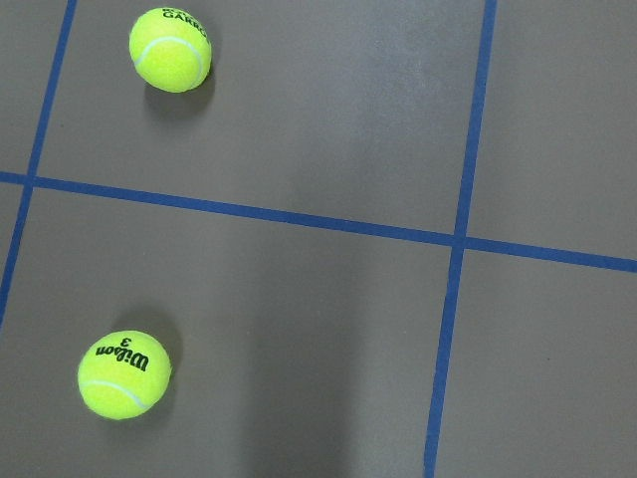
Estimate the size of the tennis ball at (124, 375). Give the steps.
True size ~ 6.6 cm
Edge pixels: (93, 344), (153, 404)
Size in the image = sqrt((153 - 93)**2 + (404 - 344)**2) = 85 px
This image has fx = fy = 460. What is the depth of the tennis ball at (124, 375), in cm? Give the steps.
Depth = focal length * true size / size in the image = 460 * 6.6 / 85 = 35.7 cm
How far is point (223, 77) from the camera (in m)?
0.429
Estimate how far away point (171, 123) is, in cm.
43.0
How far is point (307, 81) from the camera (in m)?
0.420
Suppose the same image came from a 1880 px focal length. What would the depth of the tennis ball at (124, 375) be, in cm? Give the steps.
Depth = focal length * true size / size in the image = 1880 * 6.6 / 85 = 146.0 cm
